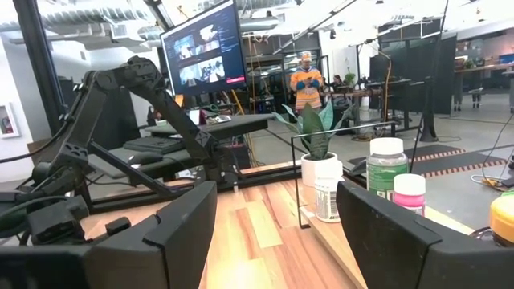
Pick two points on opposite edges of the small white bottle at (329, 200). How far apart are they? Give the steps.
Real size ~ 9.4 cm
Edge pixels: (329, 164), (329, 221)
Apparent size = 221 - 164 = 57 px
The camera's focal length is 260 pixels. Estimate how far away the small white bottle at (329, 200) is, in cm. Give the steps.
Distance from the camera = focal length * real size / apparent size = 260 * 9.4 / 57 = 42.9 cm
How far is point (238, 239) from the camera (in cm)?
48.9
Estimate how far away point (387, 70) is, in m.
3.77
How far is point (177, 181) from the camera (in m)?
0.85
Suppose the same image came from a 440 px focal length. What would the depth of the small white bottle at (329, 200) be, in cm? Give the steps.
Distance from the camera = focal length * real size / apparent size = 440 * 9.4 / 57 = 72.6 cm
